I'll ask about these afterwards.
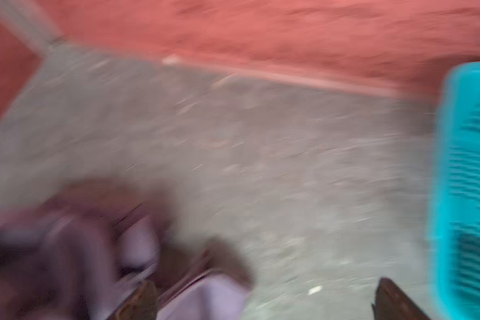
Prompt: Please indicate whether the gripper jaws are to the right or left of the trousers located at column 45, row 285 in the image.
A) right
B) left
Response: A

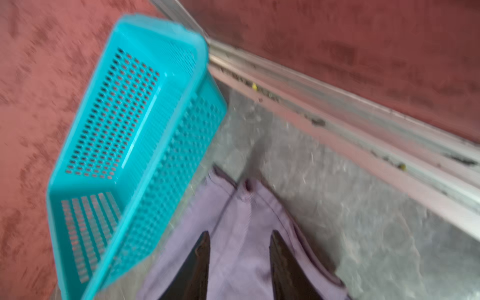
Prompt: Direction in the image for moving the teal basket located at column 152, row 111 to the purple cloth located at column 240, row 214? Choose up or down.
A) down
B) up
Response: A

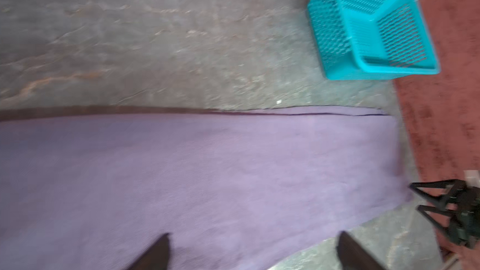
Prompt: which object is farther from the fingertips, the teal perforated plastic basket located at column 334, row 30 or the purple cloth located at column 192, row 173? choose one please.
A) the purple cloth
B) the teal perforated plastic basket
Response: B

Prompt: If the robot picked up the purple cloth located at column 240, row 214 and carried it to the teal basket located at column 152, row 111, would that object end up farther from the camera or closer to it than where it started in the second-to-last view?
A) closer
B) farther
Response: B

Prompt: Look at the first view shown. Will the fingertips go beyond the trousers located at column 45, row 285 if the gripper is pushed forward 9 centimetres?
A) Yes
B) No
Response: B

